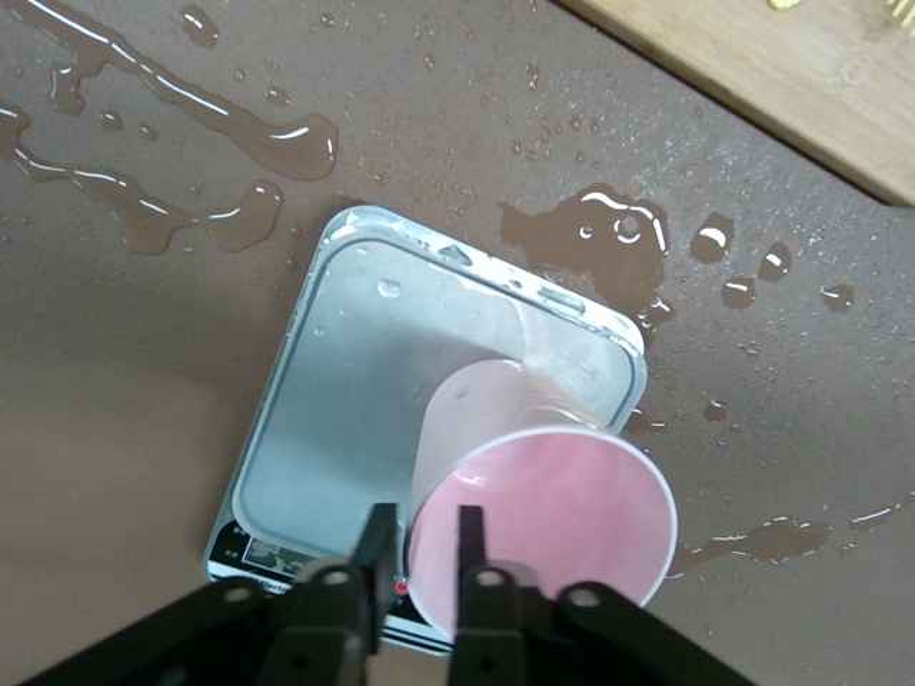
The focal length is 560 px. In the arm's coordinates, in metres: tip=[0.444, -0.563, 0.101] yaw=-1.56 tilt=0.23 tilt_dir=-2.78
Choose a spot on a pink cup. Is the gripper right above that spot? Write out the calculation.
Pink cup: at (576, 503)
Going straight down, the gripper lands at: (427, 558)
Offset right in the image ≈ 0.055 m
Offset up in the image ≈ -0.007 m (measured in the arm's xy plane; from this camera angle, the point appears above the landing spot)
Image right, in the arm's axes = (cos(yaw), sin(yaw)) = (cos(-1.56), sin(-1.56)) = (0.011, -1.000)
Image up, in the arm's axes = (-sin(yaw), cos(yaw)) = (1.000, 0.011)
Move = offset right × image right + offset up × image up = 0.055 × (0.011, -1.000) + (-0.007) × (1.000, 0.011) = (-0.006, -0.055) m
Target = tip + move = (0.444, -0.563) + (-0.006, -0.055) = (0.438, -0.618) m
Length of the move = √((-0.006)² + (-0.055)²) = 0.055 m
Lined up (within 0.02 m)? 0.055 ≥ 0.02, so no
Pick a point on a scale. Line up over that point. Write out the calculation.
Scale: at (402, 306)
Going straight down, the gripper lands at: (427, 558)
Offset right in the image ≈ -0.006 m
Offset up in the image ≈ 0.061 m
Image right, in the arm's axes = (cos(yaw), sin(yaw)) = (cos(-1.56), sin(-1.56)) = (0.011, -1.000)
Image up, in the arm's axes = (-sin(yaw), cos(yaw)) = (1.000, 0.011)
Move = offset right × image right + offset up × image up = -0.006 × (0.011, -1.000) + 0.061 × (1.000, 0.011) = (0.061, 0.007) m
Target = tip + move = (0.444, -0.563) + (0.061, 0.007) = (0.505, -0.556) m
Length of the move = √(0.061² + 0.007²) = 0.061 m
Lined up before moving (within 0.02 m)? 0.061 ≥ 0.02, so no
